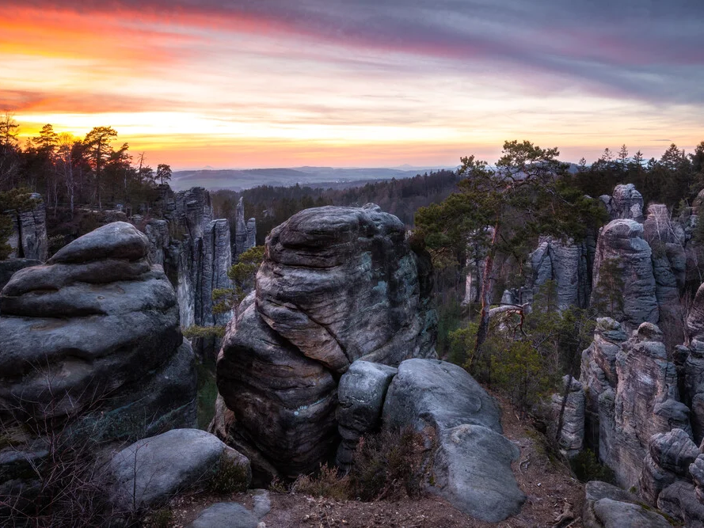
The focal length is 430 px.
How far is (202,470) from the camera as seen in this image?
8.71 metres

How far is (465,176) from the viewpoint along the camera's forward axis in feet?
64.2

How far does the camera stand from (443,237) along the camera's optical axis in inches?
681

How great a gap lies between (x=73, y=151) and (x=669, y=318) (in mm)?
65278

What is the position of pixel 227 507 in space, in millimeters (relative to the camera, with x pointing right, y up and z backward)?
(-2384, -4683, -8317)

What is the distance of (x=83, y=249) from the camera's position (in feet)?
40.4

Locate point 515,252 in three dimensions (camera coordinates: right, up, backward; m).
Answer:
(6.72, 0.48, -17.31)

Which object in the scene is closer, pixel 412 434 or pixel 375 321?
pixel 412 434

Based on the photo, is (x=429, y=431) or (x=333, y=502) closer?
(x=333, y=502)

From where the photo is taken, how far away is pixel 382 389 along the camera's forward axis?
44.4 feet

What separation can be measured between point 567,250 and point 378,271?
33.0 metres

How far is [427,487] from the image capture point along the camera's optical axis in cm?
933

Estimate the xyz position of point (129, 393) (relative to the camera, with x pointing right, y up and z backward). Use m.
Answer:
(-5.99, -3.51, -11.77)

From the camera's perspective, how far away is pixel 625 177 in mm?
53727

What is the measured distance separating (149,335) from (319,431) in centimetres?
650

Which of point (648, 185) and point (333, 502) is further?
point (648, 185)

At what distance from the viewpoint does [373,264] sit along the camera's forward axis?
55.3 ft

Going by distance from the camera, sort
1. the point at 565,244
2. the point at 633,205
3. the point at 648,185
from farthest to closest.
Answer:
1. the point at 648,185
2. the point at 633,205
3. the point at 565,244

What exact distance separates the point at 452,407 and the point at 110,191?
153 feet

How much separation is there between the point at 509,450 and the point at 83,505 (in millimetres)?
9269

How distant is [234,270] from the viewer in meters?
25.7

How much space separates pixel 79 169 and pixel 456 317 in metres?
45.1

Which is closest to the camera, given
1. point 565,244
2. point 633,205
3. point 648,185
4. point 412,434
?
point 412,434
